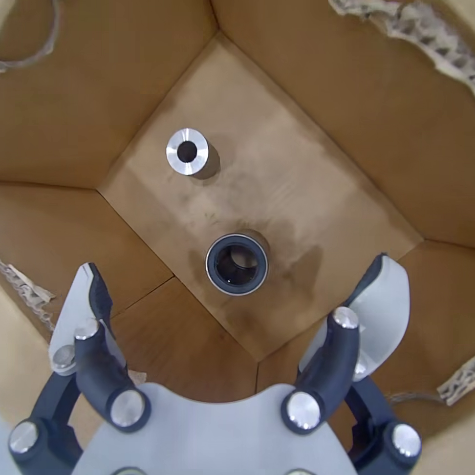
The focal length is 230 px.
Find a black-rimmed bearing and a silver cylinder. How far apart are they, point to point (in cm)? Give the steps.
Black-rimmed bearing: at (237, 264), depth ≈ 23.0 cm
Silver cylinder: at (191, 155), depth ≈ 20.9 cm
Difference in the image plane ≈ 10.8 cm
Depth difference = 23.0 - 20.9 = 2.1 cm
Total distance = sqrt(difference in the image plane^2 + depth difference^2) = sqrt(10.8^2 + 2.1^2) = 11.0 cm
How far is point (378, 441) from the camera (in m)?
0.064
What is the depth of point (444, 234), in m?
0.175
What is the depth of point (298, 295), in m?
0.247
